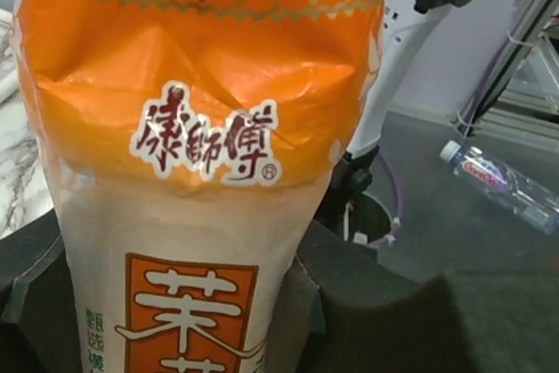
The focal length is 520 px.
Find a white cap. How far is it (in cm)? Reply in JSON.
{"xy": [451, 147], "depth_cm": 79.9}
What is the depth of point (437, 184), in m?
0.79
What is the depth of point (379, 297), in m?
0.04
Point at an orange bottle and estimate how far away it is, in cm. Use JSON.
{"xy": [200, 3], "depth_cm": 6.8}
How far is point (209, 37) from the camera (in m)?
0.07
